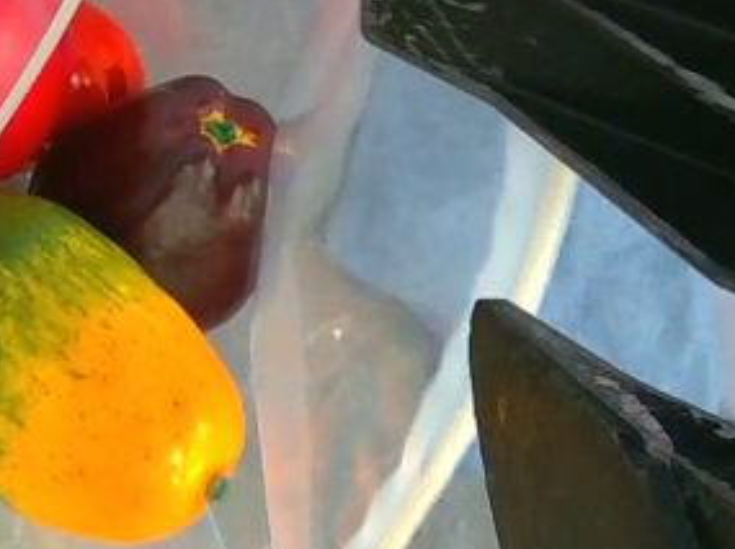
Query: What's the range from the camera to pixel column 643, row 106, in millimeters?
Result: 143 mm.
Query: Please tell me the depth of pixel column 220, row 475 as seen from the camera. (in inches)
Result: About 8.8 in from the camera.
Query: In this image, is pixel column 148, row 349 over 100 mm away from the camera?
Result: Yes.
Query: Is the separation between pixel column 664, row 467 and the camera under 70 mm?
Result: No.
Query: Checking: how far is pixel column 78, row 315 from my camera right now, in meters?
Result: Close to 0.215 m.
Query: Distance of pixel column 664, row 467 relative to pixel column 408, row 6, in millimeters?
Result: Somewhere around 92 mm.
